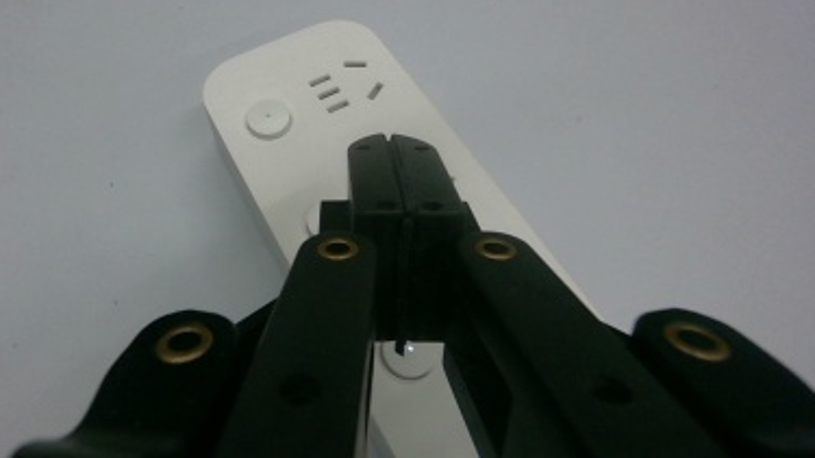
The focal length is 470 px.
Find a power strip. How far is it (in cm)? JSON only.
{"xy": [318, 92], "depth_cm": 16.0}
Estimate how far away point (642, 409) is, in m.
0.048
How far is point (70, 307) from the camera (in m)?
0.156
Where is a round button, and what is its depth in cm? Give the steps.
Location: (268, 118)
Edges: (246, 119), (290, 119)
Size in pixels = 290 - 246 = 44 px
Real size ~ 1.4 cm
Distance from the camera = focal length * real size / size in pixels = 470 * 1.4 / 44 = 15.0 cm
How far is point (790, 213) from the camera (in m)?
0.181
